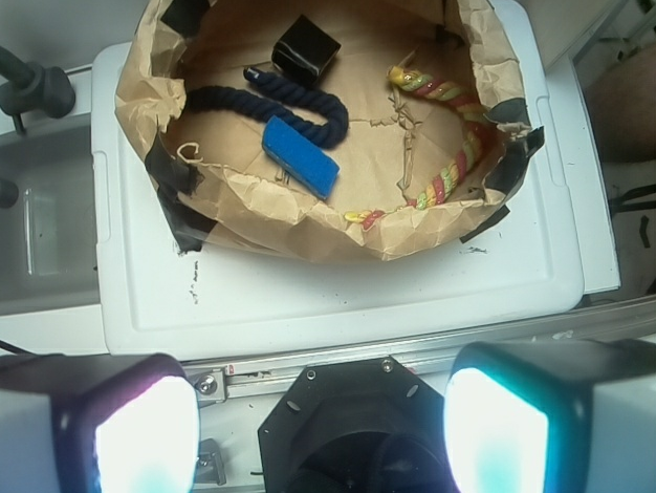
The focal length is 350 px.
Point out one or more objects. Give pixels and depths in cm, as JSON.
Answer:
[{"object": "blue sponge", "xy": [299, 154], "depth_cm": 27.7}]

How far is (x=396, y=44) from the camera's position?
29.9cm

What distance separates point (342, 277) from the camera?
292mm

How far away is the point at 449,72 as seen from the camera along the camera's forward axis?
0.290 meters

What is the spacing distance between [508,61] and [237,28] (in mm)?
223

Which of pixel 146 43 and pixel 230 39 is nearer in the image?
pixel 146 43

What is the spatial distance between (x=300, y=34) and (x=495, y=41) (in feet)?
0.496

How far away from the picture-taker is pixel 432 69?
293mm

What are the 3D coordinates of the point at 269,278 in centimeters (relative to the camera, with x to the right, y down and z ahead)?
(-4.9, 2.7, 29.0)

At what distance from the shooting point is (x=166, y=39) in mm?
208

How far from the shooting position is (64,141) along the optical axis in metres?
0.309

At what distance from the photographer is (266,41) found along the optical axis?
0.297 metres

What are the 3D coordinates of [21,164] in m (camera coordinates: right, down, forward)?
(-0.304, -0.083, 0.308)

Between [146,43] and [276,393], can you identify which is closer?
[146,43]

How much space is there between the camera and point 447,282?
0.296 meters

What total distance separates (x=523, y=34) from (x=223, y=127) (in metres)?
0.293

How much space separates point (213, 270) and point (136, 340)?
8.9 centimetres
